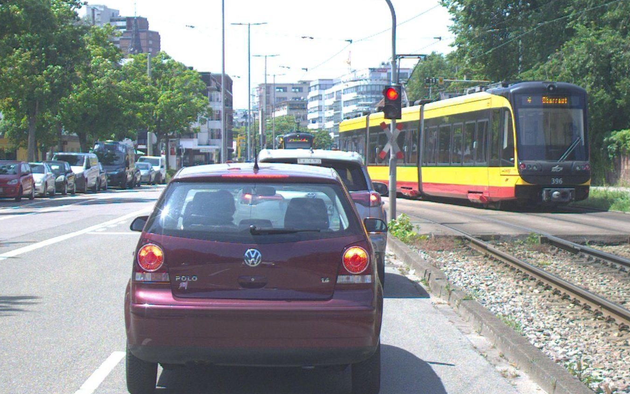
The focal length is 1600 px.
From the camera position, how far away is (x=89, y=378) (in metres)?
10.9

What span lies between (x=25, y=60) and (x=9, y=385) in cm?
5923

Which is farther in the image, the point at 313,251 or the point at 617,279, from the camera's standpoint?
the point at 617,279

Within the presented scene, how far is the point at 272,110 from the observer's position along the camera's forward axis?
73.5 meters

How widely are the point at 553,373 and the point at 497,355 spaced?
191 centimetres

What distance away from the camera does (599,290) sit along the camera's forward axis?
19.2 meters

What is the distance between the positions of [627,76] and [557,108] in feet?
102

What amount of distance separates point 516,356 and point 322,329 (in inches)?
143

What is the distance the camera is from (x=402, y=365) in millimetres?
11985

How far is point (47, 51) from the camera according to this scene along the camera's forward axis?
68.8 meters

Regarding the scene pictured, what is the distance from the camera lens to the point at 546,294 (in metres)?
18.4

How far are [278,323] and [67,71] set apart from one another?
67447 millimetres

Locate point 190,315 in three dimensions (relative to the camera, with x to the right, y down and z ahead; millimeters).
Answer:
(-741, 699, 9524)

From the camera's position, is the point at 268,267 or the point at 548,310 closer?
the point at 268,267

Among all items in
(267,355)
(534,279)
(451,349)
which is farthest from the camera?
(534,279)

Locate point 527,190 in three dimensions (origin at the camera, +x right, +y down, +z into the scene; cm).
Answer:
(553, -16, 4181)

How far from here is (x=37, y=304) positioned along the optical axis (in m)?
16.3

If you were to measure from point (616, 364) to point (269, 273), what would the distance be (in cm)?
387

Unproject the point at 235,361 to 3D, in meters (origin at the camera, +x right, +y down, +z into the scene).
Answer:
(-0.47, 0.97, 9.56)

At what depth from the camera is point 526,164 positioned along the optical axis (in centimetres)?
4185

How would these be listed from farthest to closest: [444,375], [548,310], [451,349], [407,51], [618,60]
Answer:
[618,60] → [407,51] → [548,310] → [451,349] → [444,375]

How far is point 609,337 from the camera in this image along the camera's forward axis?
1413 cm
